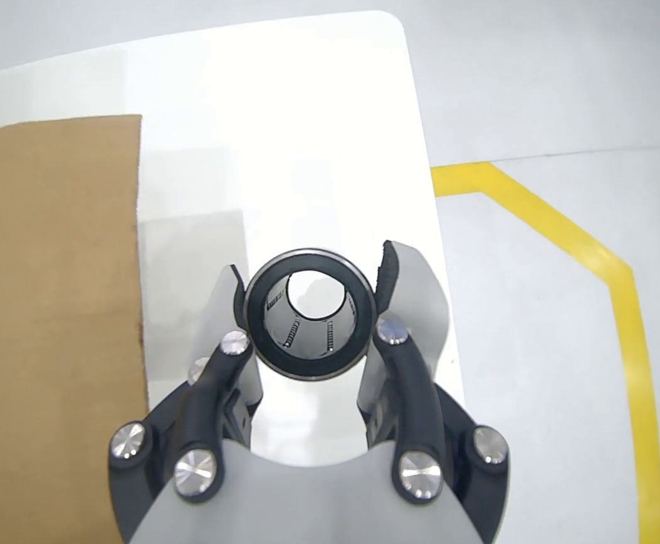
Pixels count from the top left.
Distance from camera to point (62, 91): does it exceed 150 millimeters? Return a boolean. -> True
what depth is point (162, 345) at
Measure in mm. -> Around 289 millimeters
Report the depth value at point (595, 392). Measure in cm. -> Around 85.5 centimeters
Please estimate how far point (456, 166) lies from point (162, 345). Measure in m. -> Around 0.964 meters
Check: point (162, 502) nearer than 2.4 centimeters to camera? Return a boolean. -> False
